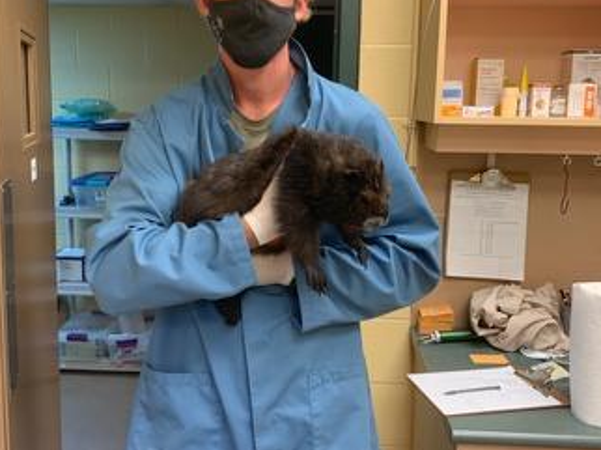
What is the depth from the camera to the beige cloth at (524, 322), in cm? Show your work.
Edge pixels: (469, 317), (561, 317)
True size parallel to the image plane ~ 27.5 cm
Apparent size = 561 - 469 = 92 px
Focal length ~ 650 px
Depth = focal length * true size / apparent size = 650 * 27.5 / 92 = 194.3 cm
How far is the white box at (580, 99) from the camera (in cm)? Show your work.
Edge pixels: (582, 81), (582, 118)
True size parallel to the image plane ~ 10.0 cm
Apparent size = 118 - 81 = 37 px
Depth = focal length * true size / apparent size = 650 * 10.0 / 37 = 175.7 cm
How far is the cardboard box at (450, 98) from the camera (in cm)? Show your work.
Edge pixels: (453, 80), (451, 117)
True size parallel to the image plane ~ 10.3 cm
Apparent size = sqrt((453 - 451)**2 + (117 - 80)**2) = 37 px
Depth = focal length * true size / apparent size = 650 * 10.3 / 37 = 180.9 cm
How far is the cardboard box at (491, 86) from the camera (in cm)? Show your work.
Edge pixels: (490, 57), (488, 108)
True size parallel to the image plane ~ 14.6 cm
Apparent size = sqrt((490 - 488)**2 + (108 - 57)**2) = 51 px
Depth = focal length * true size / apparent size = 650 * 14.6 / 51 = 186.1 cm
